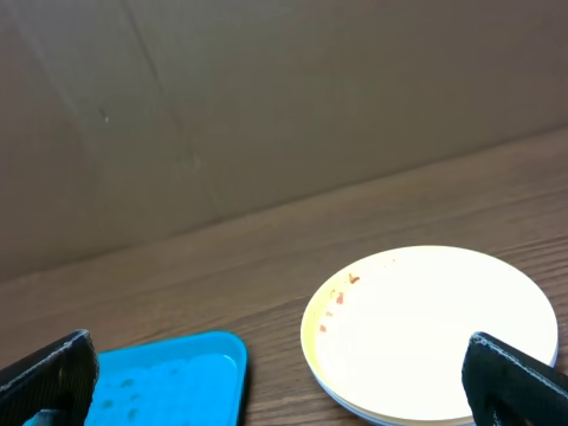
Prompt: Relative to the camera, is the spot at pixel 464,71 nearer than the spot at pixel 530,299? Answer yes or no.
Response: no

Prompt: what depth is the spot at pixel 517,24 at
Answer in m.
Response: ~0.506 m

Prompt: Guess how far the spot at pixel 66,294 is from the lens. Answer in m.
Response: ~0.596 m

Prompt: What's farther from the viewpoint: the cardboard wall located at 259,108 or the spot at pixel 230,294?
Response: the cardboard wall located at 259,108

Prompt: The spot at pixel 478,105 — depth in m?
Response: ~0.559 m

